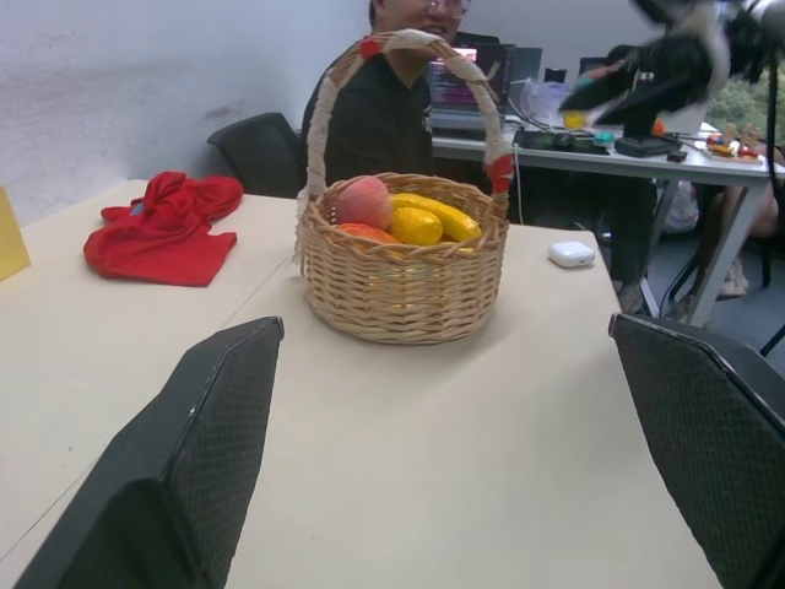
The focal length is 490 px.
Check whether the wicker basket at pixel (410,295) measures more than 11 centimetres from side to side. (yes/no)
Yes
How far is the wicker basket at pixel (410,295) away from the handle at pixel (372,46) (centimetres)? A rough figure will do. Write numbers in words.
Twenty-one centimetres
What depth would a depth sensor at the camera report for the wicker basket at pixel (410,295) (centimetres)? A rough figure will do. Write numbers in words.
Forty-one centimetres
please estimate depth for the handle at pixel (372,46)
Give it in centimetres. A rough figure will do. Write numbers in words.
Thirty-nine centimetres
